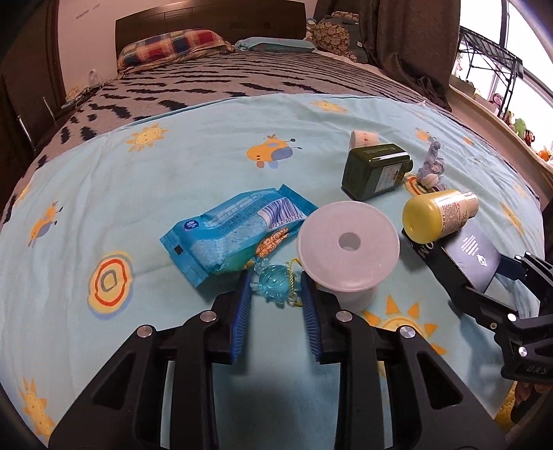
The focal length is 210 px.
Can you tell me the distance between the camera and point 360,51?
1.054 meters

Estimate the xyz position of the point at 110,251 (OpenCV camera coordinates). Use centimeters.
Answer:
(-12.6, 2.2, 12.5)

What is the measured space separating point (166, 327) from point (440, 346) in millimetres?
169

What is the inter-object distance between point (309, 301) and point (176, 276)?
82mm

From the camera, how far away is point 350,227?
0.334 feet

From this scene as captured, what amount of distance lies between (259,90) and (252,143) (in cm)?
23.7

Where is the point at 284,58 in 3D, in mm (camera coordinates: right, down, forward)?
(39, -794, 805)

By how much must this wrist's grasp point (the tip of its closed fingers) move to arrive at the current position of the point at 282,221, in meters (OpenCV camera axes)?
(0.004, -0.036, 0.007)

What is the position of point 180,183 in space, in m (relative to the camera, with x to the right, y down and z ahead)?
(-0.087, -0.036, 0.176)

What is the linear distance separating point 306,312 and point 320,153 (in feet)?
0.552

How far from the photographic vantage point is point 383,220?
0.104 metres

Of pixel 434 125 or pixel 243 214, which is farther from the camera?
pixel 434 125

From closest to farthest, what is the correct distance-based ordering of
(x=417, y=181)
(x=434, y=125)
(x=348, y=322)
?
(x=348, y=322) < (x=417, y=181) < (x=434, y=125)

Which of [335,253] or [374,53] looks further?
[374,53]

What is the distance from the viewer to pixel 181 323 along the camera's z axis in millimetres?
100

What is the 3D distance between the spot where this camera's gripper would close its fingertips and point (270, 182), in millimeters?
86

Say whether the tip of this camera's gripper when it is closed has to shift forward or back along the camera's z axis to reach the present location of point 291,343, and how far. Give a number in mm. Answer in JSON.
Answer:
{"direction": "back", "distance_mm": 32}

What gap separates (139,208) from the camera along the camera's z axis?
154 mm

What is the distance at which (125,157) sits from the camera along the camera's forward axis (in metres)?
0.207

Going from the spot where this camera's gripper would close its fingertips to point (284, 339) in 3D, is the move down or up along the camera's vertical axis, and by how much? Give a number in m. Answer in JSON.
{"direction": "down", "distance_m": 0.026}

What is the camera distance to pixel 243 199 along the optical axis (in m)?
0.141

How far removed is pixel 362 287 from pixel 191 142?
0.762 ft

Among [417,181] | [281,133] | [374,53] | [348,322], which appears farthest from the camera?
[374,53]

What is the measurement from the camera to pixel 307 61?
828 millimetres

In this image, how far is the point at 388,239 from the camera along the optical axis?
0.320 ft

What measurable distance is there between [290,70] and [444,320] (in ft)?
2.353

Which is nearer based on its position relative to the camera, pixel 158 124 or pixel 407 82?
pixel 158 124
